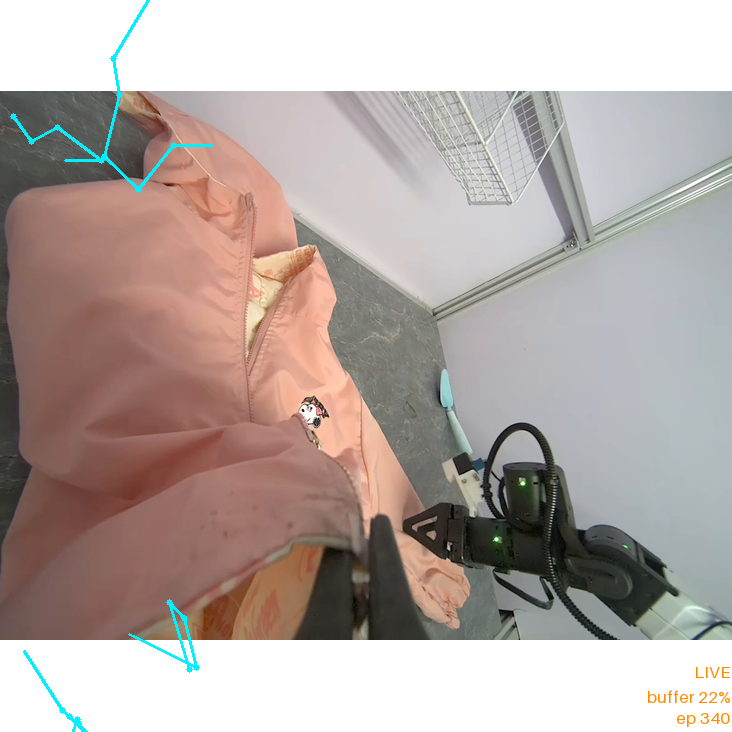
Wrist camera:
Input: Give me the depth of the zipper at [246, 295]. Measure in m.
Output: 0.32
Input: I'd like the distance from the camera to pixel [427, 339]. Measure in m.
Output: 0.82
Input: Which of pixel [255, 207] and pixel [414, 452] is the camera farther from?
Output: pixel [414, 452]
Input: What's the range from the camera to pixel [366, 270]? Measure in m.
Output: 0.68
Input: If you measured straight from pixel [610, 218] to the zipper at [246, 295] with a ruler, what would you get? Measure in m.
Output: 0.82
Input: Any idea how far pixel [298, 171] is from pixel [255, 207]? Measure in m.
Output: 0.21
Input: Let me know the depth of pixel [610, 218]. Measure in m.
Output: 0.71
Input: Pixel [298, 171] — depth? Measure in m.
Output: 0.51
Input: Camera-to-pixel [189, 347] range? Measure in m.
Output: 0.25
